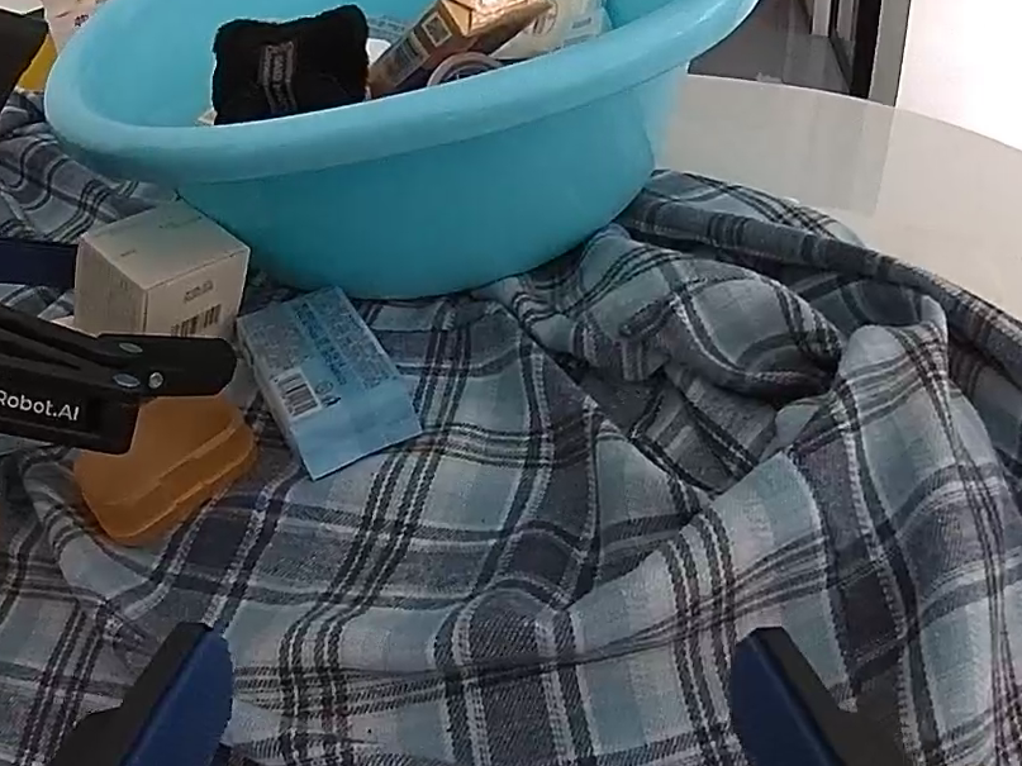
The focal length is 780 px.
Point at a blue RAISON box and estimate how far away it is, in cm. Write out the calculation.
Location: (340, 398)
Edge pixels: (267, 403), (384, 352)
Size in the image = sqrt((384 - 267)**2 + (403 - 352)**2) = 128 px
True size ~ 4.3 cm
Distance from the camera = focal length * true size / size in the image = 780 * 4.3 / 128 = 26.2 cm
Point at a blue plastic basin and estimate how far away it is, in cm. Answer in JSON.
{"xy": [452, 186], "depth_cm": 24.2}
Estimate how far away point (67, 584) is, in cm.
20.6
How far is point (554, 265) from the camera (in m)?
0.316
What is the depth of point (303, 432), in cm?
24.1
